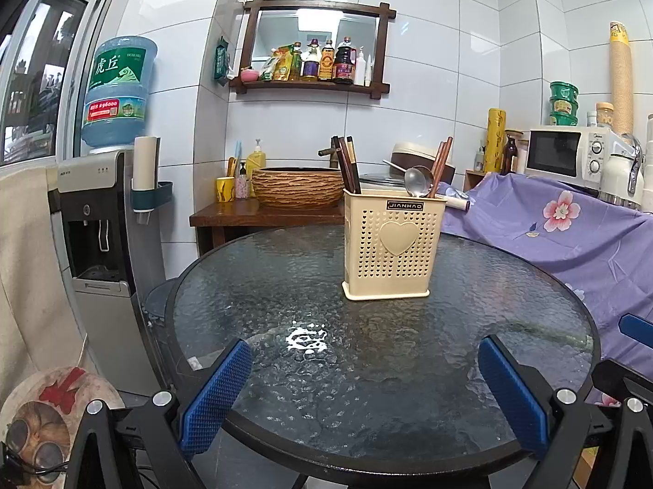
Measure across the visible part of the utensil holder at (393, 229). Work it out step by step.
Physical size ≈ 13.8 cm
Edge pixels: (345, 244), (436, 246)
Size in pixels = sqrt((436 - 345)^2 + (246 - 244)^2) = 91 px
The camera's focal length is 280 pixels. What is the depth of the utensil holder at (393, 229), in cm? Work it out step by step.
Depth = focal length * physical size / size in pixels = 280 * 13.8 / 91 = 42.5 cm
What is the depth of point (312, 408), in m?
0.224
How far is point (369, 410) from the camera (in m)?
0.230
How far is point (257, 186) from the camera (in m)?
0.975
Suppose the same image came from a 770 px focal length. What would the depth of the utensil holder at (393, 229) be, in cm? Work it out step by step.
Depth = focal length * physical size / size in pixels = 770 * 13.8 / 91 = 116.8 cm
